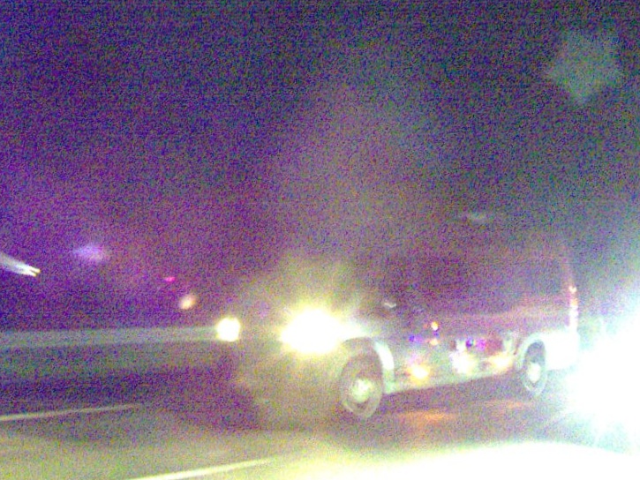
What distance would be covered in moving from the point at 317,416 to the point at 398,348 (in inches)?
53.3

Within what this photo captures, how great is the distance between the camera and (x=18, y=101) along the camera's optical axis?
77.9 ft

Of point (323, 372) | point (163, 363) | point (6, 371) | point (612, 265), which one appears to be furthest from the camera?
point (612, 265)

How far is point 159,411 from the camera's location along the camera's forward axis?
10740 millimetres

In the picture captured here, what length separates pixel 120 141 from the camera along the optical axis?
2415cm

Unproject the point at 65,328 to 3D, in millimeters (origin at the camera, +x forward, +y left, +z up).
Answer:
(19356, 5785, -1945)

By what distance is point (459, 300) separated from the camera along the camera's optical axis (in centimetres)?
1213

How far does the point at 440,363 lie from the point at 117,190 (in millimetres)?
13061

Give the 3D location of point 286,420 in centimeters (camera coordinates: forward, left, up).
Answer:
(1026, 40, -204)

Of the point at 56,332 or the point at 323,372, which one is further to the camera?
the point at 56,332

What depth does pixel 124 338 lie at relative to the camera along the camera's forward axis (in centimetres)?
1743

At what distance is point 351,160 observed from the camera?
35944 mm

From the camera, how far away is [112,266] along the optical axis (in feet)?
65.2

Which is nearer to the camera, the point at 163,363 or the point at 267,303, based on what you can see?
the point at 267,303

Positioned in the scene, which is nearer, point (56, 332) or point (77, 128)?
point (56, 332)

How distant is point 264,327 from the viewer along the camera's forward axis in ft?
37.2

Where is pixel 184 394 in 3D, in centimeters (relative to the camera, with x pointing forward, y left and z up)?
(1256, 198, -218)

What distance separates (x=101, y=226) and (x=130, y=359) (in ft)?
13.2

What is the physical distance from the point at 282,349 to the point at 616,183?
45.9m

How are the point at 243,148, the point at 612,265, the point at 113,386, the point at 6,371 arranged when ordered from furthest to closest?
the point at 612,265 > the point at 243,148 > the point at 6,371 > the point at 113,386

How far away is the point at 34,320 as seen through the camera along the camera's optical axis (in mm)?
19011

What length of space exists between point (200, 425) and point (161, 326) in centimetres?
928

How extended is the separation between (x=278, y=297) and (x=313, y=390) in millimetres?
1918
